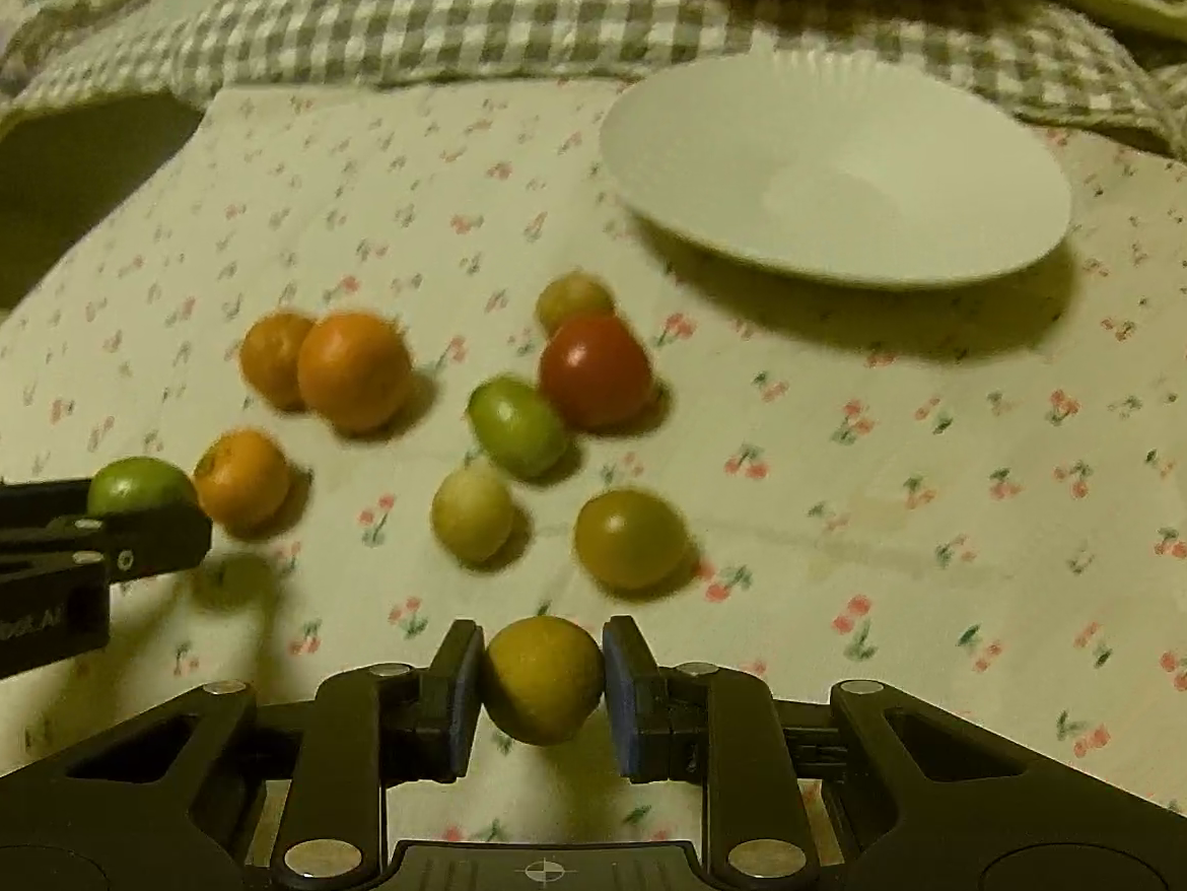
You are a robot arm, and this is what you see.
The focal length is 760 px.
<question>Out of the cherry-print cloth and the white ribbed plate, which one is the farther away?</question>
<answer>the white ribbed plate</answer>
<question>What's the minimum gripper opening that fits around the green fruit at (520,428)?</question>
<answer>~0.034 meters</answer>
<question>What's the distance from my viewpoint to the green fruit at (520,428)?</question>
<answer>~0.233 meters</answer>
